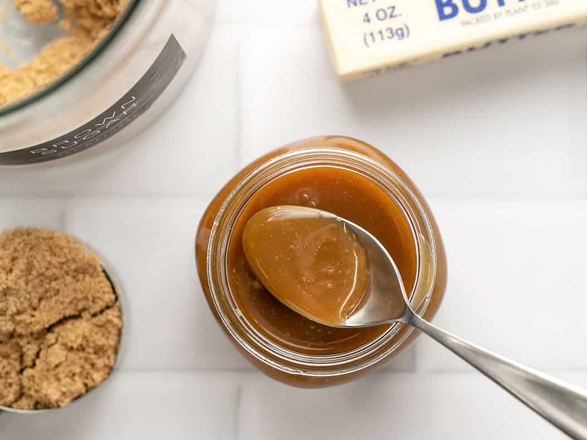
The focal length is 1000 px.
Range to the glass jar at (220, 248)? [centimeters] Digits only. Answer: 34.3
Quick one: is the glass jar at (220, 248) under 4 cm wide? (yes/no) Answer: No
